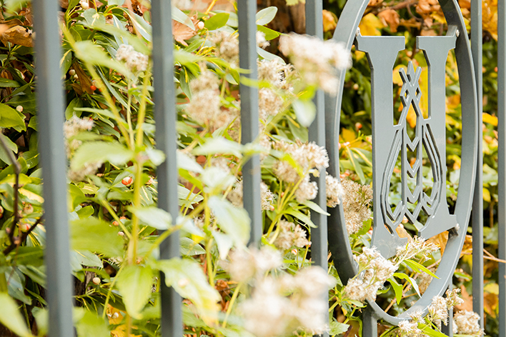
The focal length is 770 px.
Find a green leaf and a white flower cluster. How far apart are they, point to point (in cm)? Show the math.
Green leaf: pixel (190, 283), depth: about 80.8 cm
White flower cluster: pixel (316, 59), depth: about 80.1 cm
Offset across the image: about 27.0 cm
Depth offset = 80.8 - 80.1 = 0.7 cm
Straight-line distance = sqrt(offset across the image^2 + depth offset^2) = sqrt(27.0^2 + 0.7^2) = 27.0 cm
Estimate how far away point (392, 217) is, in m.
1.268
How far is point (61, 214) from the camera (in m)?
0.760
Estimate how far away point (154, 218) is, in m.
0.810
